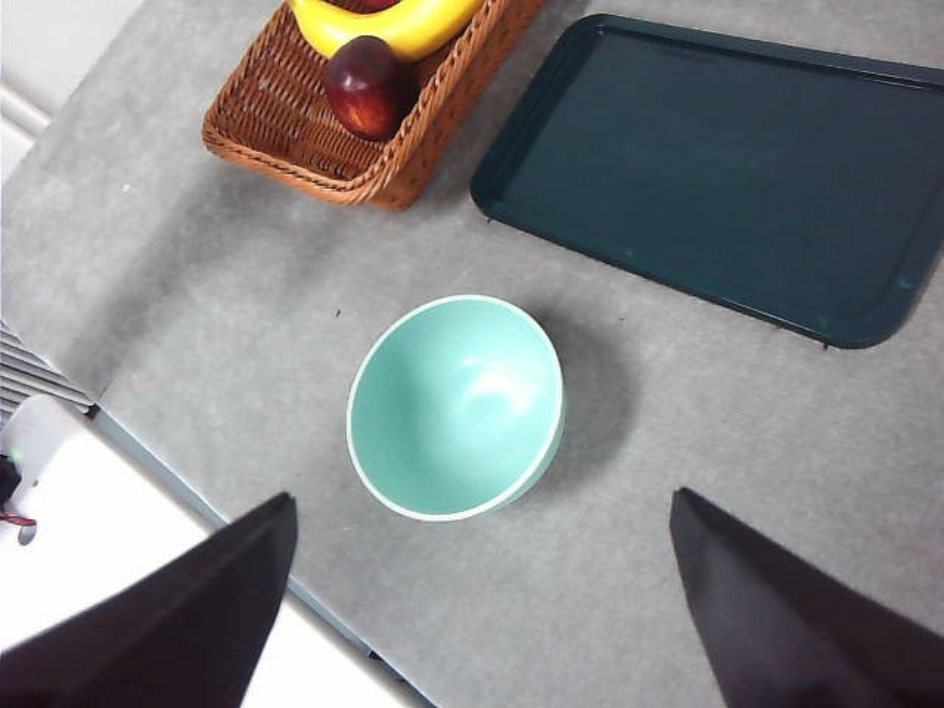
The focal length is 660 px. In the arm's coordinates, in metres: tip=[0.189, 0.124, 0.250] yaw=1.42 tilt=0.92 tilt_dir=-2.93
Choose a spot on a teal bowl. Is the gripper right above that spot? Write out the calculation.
Teal bowl: pixel (455, 406)
Where the gripper would land: (684, 622)
Offset right in the image ≈ -0.116 m
Offset up in the image ≈ 0.120 m
Image right, in the arm's axes = (cos(yaw), sin(yaw)) = (cos(1.42), sin(1.42)) = (0.150, 0.989)
Image up, in the arm's axes = (-sin(yaw), cos(yaw)) = (-0.989, 0.150)
Move = offset right * image right + offset up * image up = -0.116 * (0.150, 0.989) + 0.120 * (-0.989, 0.150) = (-0.136, -0.097) m
Target = tip + move = (0.189, 0.124) + (-0.136, -0.097) = (0.053, 0.027) m
Length of the move = sqrt((-0.136)^2 + (-0.097)^2) = 0.167 m
Lined up (within 0.02 m)? 0.167 >= 0.02, so no
